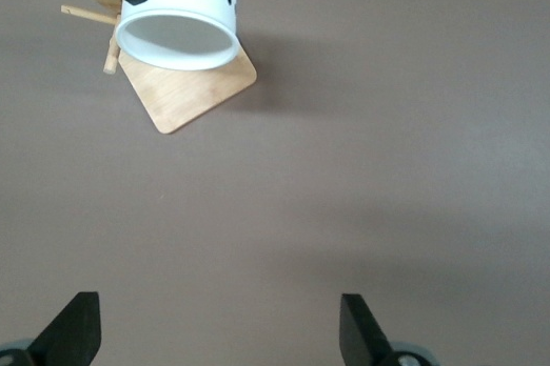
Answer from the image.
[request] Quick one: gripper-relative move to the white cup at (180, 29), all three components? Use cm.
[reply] left by 3.9 cm / up by 14.8 cm / forward by 15.8 cm
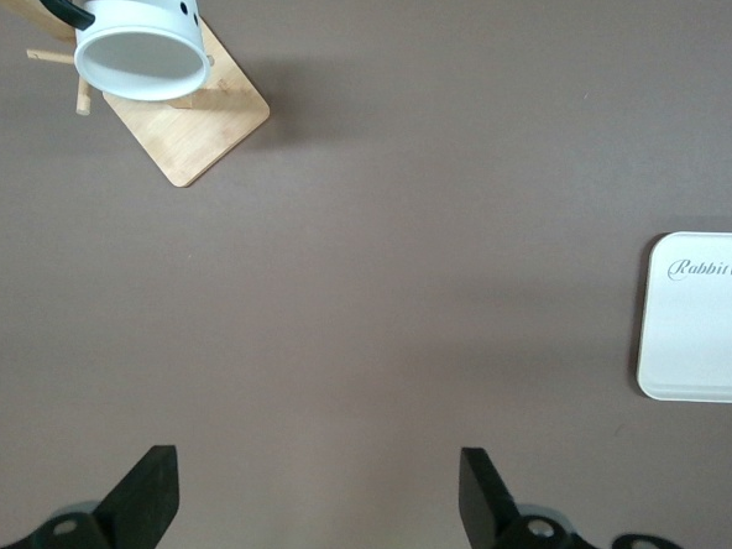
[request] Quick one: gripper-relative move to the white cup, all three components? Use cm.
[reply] left by 14.3 cm / up by 22.3 cm / forward by 20.4 cm
